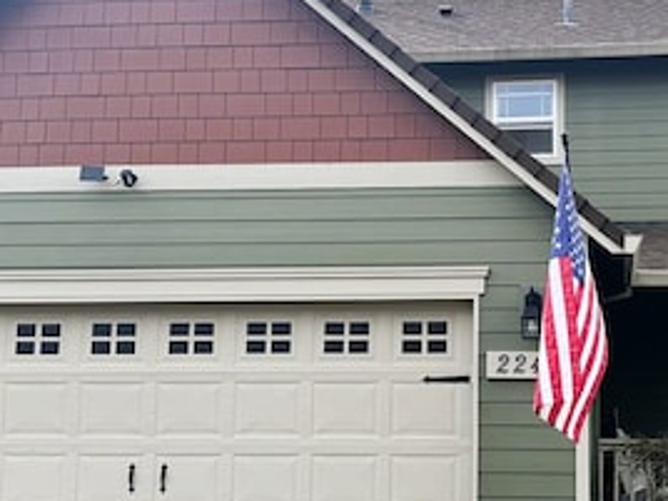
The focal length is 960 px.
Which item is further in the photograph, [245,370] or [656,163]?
[656,163]

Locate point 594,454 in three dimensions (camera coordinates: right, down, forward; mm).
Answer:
(2390, 1887, 8572)

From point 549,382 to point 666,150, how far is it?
5554 millimetres

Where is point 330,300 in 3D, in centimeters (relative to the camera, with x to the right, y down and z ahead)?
(-1, 40, 770)

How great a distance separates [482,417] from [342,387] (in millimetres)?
1159

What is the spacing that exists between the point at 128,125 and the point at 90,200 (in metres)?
0.68

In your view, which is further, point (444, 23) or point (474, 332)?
point (444, 23)

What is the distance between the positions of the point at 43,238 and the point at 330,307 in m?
2.41

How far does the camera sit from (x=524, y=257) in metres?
7.27

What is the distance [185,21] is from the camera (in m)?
8.18

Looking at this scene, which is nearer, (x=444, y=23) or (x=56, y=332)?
(x=56, y=332)

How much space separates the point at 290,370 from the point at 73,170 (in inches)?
94.3

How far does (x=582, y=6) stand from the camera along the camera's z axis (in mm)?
12899

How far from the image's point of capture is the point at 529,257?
7.26 metres

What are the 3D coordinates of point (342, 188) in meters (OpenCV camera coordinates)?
(0.09, -0.49, 7.71)

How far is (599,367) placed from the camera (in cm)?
625

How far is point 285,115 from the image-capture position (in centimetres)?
788

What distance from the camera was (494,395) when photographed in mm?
7205

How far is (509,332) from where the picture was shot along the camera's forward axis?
7.23 meters

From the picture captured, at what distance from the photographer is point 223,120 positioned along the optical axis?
26.3 ft

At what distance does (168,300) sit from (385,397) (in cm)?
190
